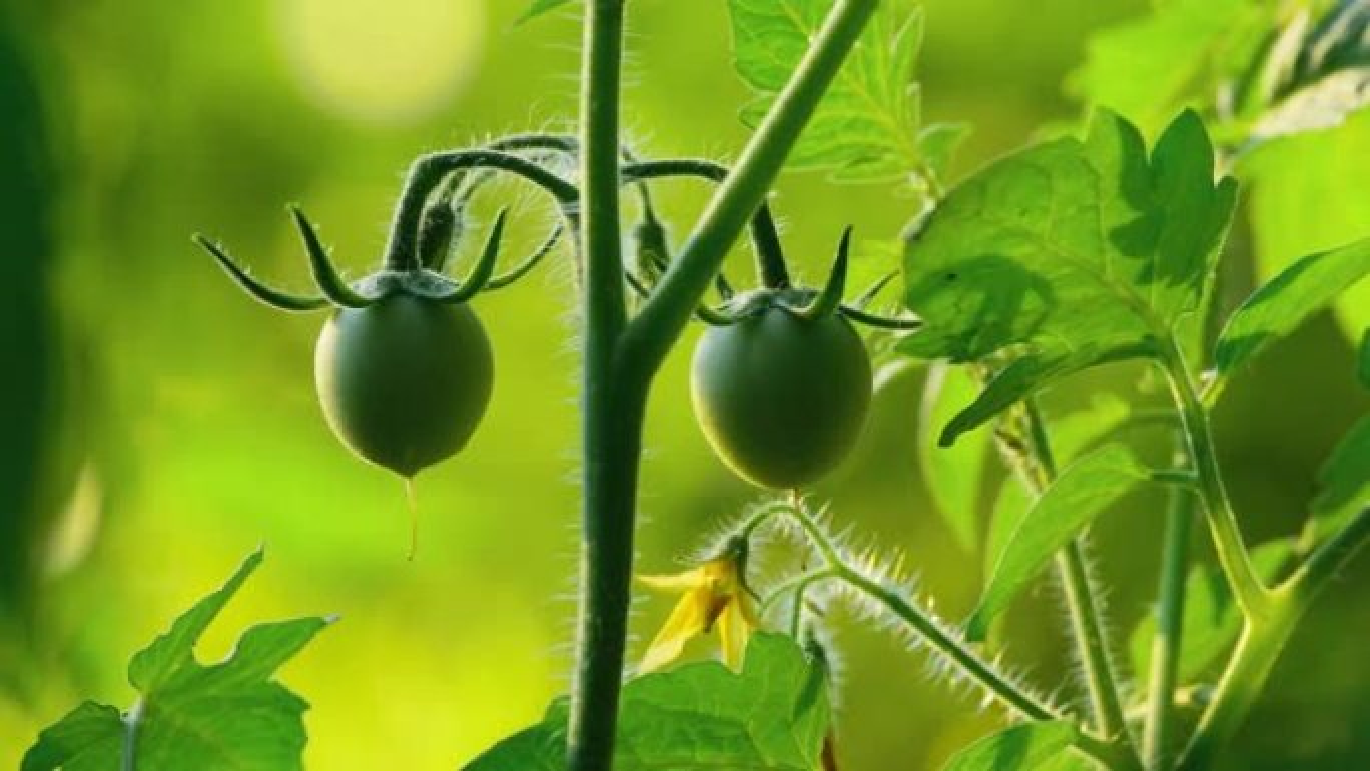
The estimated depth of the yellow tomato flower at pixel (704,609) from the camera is 522 mm.
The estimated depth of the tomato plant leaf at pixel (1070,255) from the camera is 480 mm.
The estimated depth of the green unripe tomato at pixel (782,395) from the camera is 483 mm.
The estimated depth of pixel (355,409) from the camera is 488 mm.
